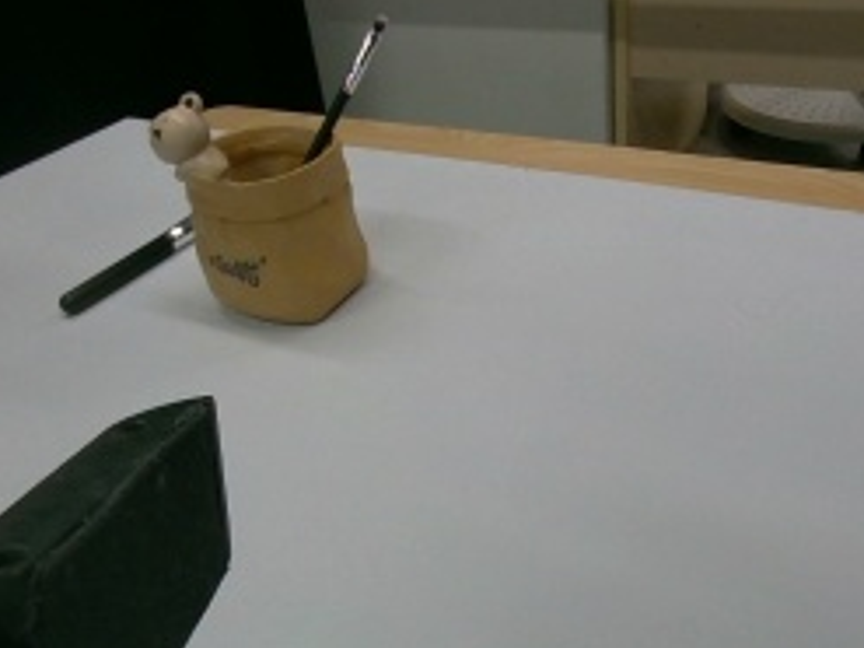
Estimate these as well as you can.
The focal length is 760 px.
Scanning this photo from bottom to top, which do you reach first, the black makeup brush located at <124, 271> or the thin brush located at <348, 85>?
The black makeup brush.
If a vertical crop line were drawn between the black makeup brush located at <124, 271> and the thin brush located at <348, 85>, which side, right or left, should you keep to retain the thin brush located at <348, 85>?
Right.
Dragging the mouse pointer from the thin brush located at <348, 85> to the black makeup brush located at <124, 271> in this image, which way would it move, right or left?
Left.
For a narrow frame that holds only half the photo, left or right, which half should go in so the tan sack-shaped holder located at <274, 225> is excluded?
Right.
